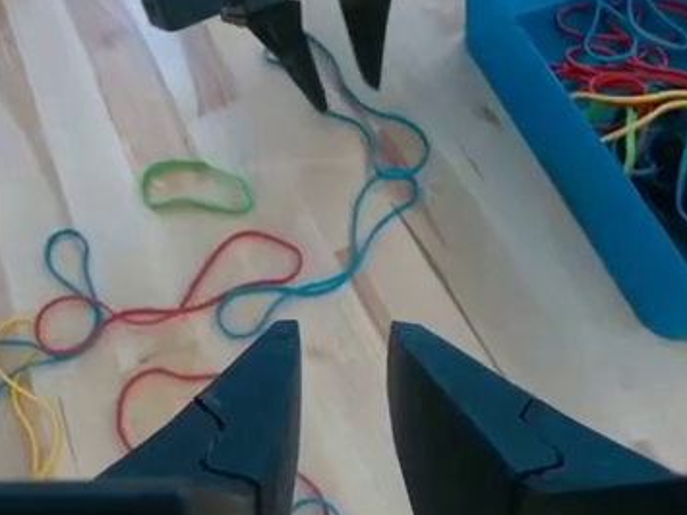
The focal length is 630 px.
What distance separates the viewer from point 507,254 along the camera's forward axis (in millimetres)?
353

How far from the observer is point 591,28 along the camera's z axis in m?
0.419

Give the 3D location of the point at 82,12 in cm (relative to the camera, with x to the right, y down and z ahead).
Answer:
(-19.5, -18.3, 45.3)

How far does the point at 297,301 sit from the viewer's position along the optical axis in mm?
342

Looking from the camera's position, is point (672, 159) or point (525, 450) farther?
point (672, 159)

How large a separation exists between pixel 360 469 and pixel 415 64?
258 millimetres

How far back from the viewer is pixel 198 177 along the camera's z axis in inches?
14.99

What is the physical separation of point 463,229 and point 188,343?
6.46 inches

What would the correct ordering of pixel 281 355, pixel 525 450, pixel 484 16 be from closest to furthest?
pixel 525 450 → pixel 281 355 → pixel 484 16

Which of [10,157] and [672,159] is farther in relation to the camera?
[10,157]

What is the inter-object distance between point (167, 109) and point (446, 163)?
0.183 m

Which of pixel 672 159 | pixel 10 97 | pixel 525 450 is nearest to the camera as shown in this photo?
pixel 525 450

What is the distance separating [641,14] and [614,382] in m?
0.257

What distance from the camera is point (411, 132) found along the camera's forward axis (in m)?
0.393

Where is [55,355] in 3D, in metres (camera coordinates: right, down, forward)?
(-0.156, 0.053, 0.330)

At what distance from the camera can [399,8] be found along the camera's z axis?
443 mm

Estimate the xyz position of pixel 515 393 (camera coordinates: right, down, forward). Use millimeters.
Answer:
(21, 17, 81)

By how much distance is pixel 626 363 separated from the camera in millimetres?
324

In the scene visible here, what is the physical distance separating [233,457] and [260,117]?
360mm

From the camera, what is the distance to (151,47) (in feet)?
1.422

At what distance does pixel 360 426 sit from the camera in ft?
1.022

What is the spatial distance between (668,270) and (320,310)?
0.166 meters

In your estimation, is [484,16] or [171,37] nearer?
[484,16]
